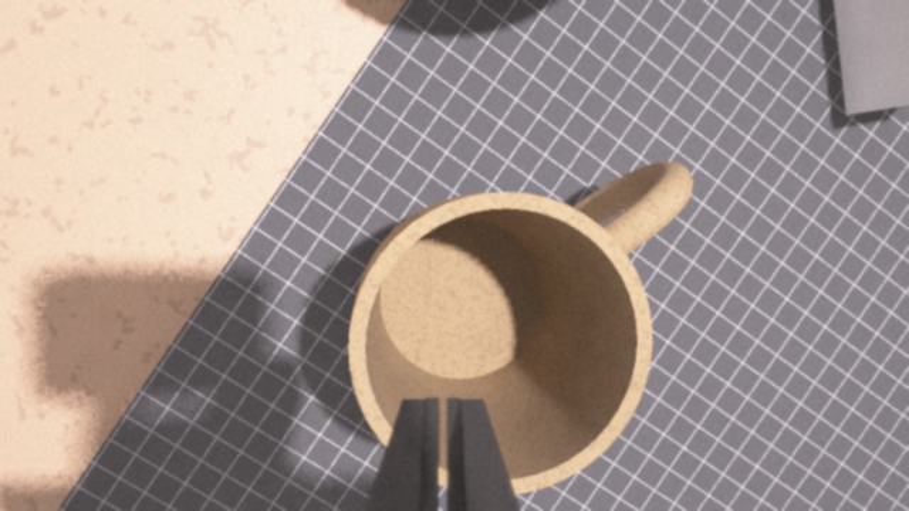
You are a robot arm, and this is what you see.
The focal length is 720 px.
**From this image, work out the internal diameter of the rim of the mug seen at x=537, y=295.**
~66 millimeters

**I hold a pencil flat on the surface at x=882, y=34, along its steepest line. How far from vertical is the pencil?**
~0°

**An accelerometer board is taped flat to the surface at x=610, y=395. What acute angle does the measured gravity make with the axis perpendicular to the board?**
~90°

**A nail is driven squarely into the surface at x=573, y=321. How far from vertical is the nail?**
~85°

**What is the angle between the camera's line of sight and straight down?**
~9°

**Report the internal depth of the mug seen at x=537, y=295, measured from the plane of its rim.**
~77 millimeters

